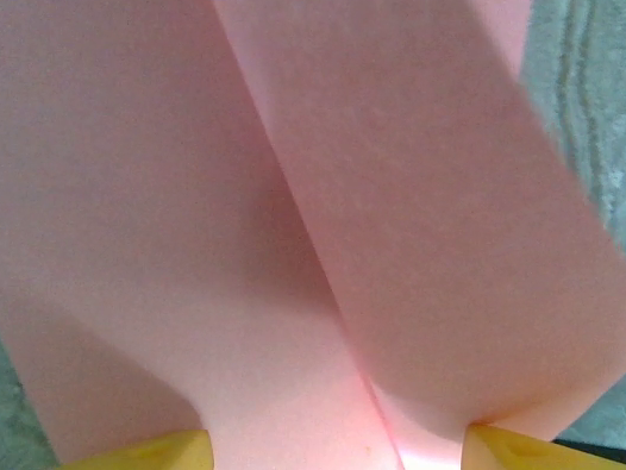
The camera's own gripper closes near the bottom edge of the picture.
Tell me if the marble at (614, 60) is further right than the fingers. yes
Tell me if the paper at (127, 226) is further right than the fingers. no
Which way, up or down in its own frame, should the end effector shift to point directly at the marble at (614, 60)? up
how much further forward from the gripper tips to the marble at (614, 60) 5.0 cm
